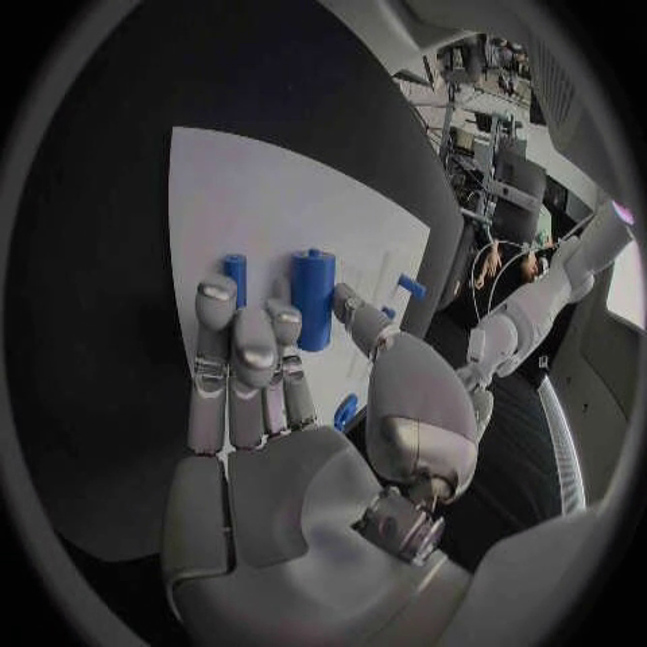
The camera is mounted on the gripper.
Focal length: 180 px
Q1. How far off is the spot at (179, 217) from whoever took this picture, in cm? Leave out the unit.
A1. 7.9

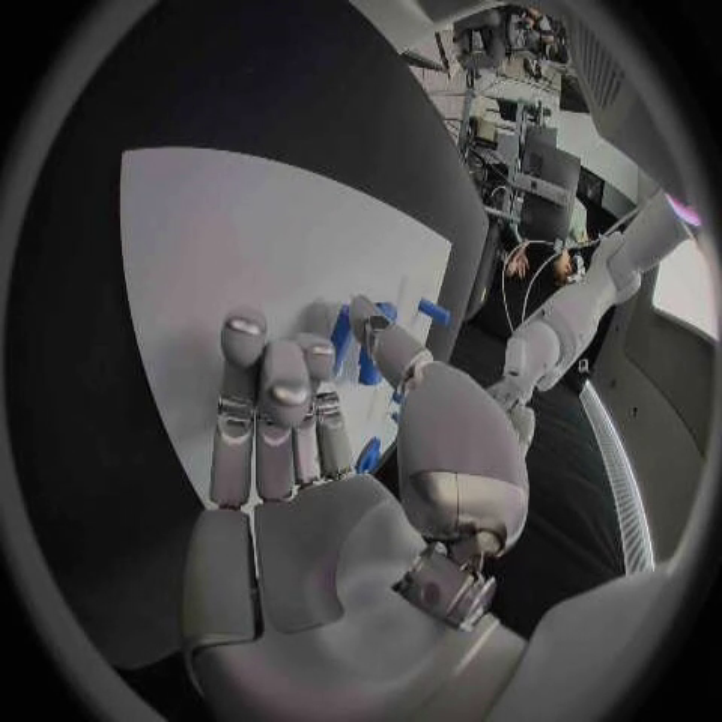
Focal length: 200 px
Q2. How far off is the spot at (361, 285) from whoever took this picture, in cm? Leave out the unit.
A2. 17.3

